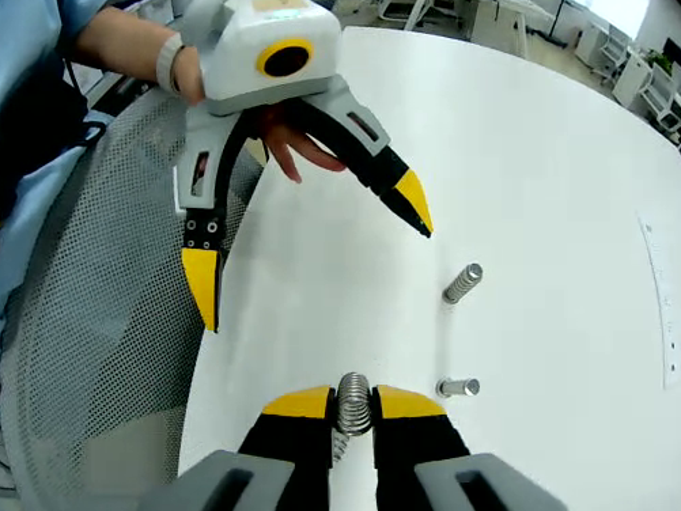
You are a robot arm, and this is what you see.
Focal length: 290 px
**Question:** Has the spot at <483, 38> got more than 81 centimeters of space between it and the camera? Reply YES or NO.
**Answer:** YES

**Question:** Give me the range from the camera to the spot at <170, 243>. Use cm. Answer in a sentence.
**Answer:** The spot at <170, 243> sits 26.2 centimeters from the camera.

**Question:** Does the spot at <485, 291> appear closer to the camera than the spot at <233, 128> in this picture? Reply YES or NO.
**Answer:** NO

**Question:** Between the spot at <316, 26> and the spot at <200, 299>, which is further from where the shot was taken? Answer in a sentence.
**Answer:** Between the spot at <200, 299> and the spot at <316, 26>, the greater distance from the camera belongs to the spot at <200, 299>.

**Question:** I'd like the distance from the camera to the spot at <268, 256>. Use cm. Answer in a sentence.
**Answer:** The spot at <268, 256> sits 27.3 centimeters from the camera.

